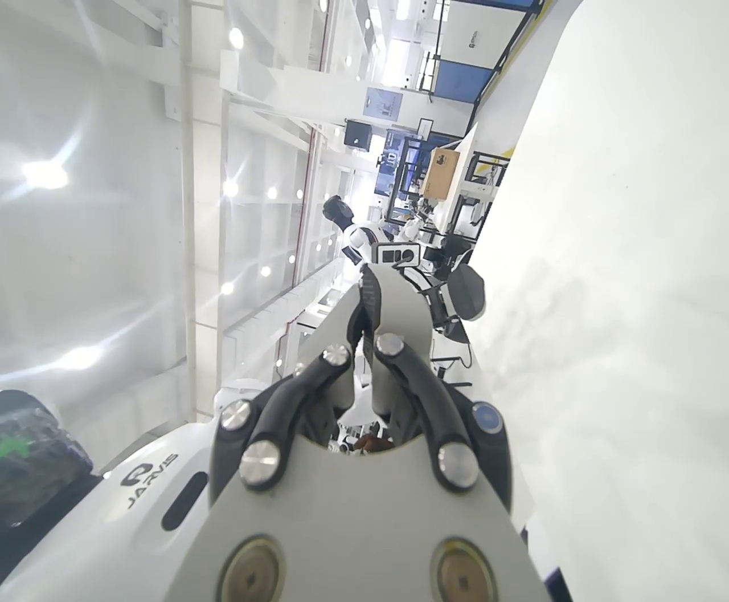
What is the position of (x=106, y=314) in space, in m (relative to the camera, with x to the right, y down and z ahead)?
(-2.925, 0.300, 2.805)

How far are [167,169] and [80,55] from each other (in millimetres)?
1069

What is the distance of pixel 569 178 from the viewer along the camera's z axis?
1.044 ft

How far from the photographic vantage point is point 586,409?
204 millimetres

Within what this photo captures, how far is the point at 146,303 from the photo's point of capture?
3.203m

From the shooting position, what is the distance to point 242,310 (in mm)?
4727

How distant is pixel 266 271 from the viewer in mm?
5104

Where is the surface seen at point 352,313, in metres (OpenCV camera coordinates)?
(-0.006, 0.010, 0.107)

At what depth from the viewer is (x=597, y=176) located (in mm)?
268

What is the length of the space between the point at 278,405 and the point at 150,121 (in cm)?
403.6

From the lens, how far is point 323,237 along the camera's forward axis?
6.139 metres

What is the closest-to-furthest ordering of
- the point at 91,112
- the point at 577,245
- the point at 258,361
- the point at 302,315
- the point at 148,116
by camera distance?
1. the point at 577,245
2. the point at 91,112
3. the point at 148,116
4. the point at 258,361
5. the point at 302,315

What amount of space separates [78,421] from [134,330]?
1.071 meters

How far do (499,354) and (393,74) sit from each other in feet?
18.851

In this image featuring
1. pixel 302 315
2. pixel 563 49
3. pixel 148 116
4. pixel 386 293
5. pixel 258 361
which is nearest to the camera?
pixel 386 293

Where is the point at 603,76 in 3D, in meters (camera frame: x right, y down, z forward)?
(0.280, -0.254, 0.306)

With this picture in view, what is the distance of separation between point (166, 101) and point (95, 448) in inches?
162.39

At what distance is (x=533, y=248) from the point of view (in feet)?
1.171

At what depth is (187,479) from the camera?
1.127ft

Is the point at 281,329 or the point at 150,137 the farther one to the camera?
the point at 281,329

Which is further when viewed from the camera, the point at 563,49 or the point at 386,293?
the point at 563,49

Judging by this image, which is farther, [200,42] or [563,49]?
[200,42]

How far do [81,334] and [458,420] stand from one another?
13.166ft
